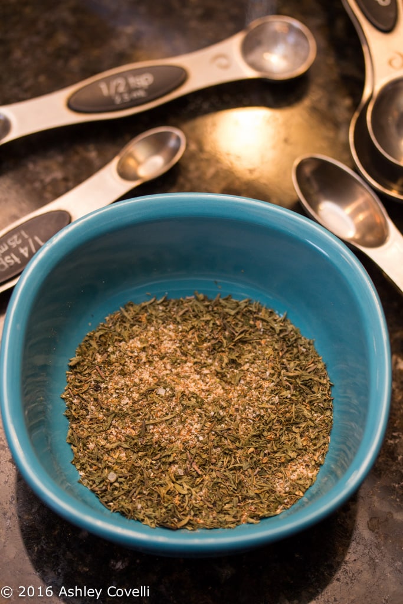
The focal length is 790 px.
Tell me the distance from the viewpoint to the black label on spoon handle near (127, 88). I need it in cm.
Seen from the camera, the black label on spoon handle near (127, 88) lies at a depth of 23.1 cm.
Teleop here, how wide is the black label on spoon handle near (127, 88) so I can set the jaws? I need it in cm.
Side to side, the width of the black label on spoon handle near (127, 88) is about 1.1 cm.
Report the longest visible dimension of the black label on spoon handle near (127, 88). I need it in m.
The longest measurement of the black label on spoon handle near (127, 88) is around 0.036 m.
